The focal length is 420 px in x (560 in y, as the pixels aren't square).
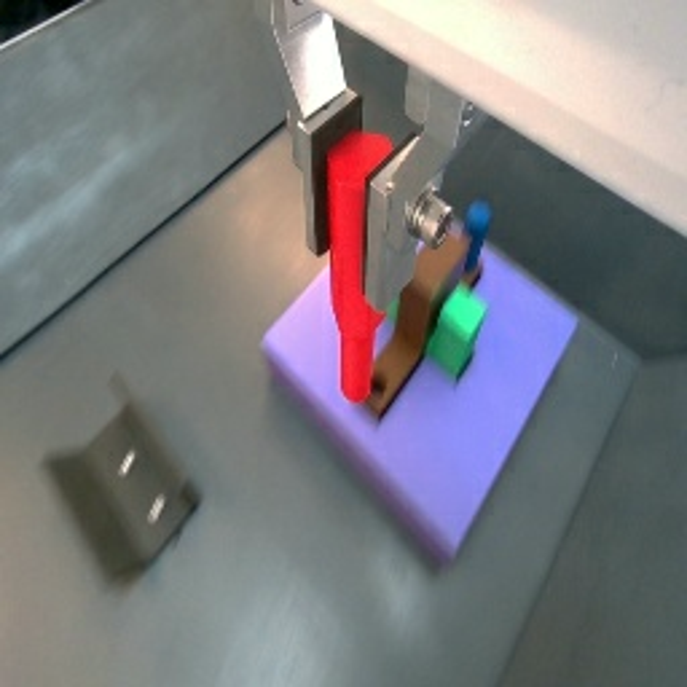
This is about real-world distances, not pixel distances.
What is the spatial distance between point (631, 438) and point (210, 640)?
42.0 centimetres

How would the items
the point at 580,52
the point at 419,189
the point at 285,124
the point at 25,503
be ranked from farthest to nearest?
the point at 285,124 > the point at 25,503 > the point at 419,189 > the point at 580,52

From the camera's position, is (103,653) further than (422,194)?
Yes

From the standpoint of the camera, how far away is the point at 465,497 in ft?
1.15

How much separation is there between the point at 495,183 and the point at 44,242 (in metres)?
0.54

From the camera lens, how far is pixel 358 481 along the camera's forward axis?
1.354 feet

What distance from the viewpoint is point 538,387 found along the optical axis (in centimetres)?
39.6

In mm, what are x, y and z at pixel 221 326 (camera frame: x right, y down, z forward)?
(-134, -15, 491)

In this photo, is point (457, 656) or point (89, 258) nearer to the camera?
point (457, 656)

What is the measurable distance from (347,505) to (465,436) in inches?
4.80

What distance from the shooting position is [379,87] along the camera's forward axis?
0.59 metres

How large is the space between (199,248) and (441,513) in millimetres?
384

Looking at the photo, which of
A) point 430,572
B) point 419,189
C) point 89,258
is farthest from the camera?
point 89,258

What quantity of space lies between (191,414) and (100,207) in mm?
242

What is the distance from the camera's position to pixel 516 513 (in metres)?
0.40

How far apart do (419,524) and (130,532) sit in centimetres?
26.4

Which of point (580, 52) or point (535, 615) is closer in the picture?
point (580, 52)

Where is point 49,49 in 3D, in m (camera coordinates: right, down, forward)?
(-0.334, -0.257, 0.484)

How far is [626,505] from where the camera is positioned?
1.212ft

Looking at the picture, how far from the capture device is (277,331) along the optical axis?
1.384ft

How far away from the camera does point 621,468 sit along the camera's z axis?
395 millimetres

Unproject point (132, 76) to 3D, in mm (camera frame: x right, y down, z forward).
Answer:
(-260, -257, 532)

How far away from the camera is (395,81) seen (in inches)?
22.18
